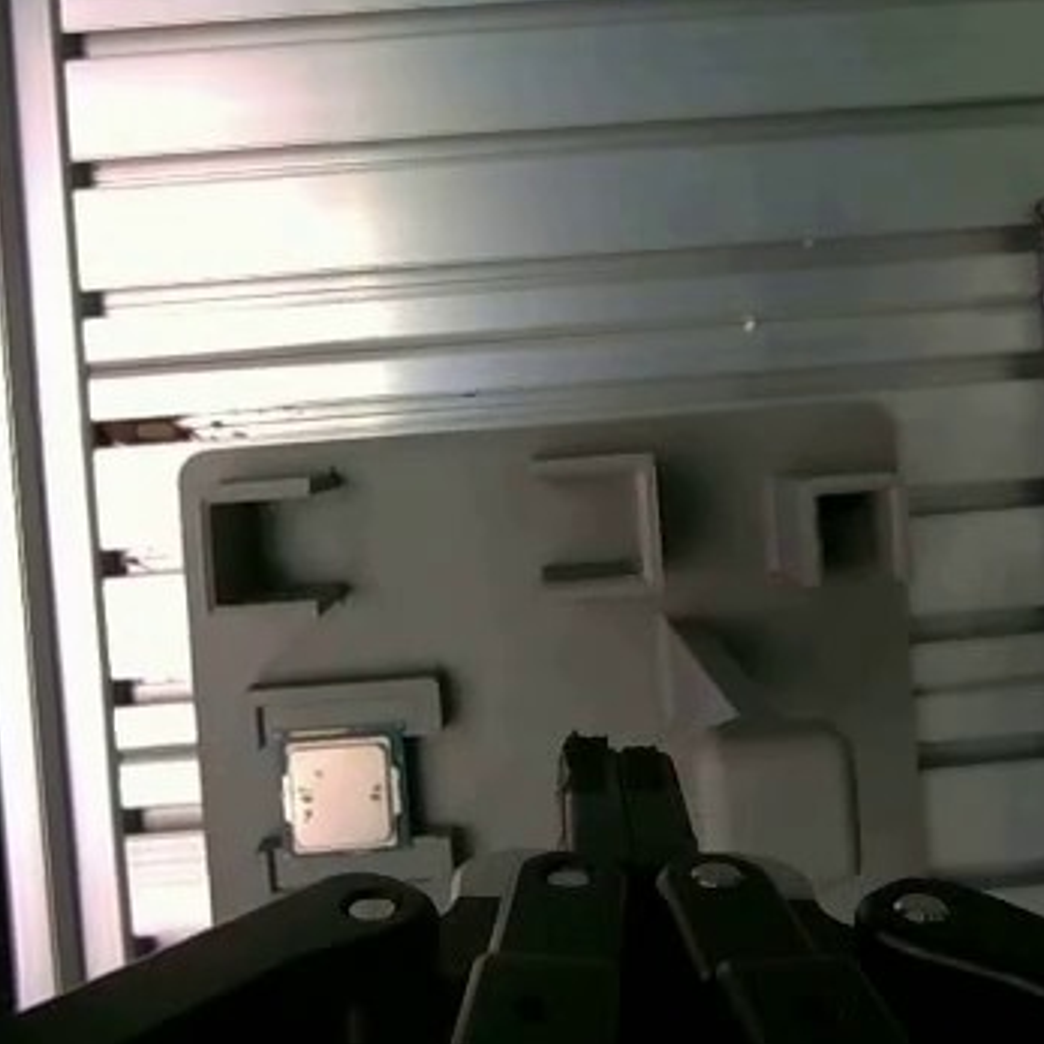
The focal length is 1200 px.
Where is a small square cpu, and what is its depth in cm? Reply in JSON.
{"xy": [341, 771], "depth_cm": 34.7}
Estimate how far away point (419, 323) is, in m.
0.368
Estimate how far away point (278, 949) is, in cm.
9.9
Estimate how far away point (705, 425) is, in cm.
36.4
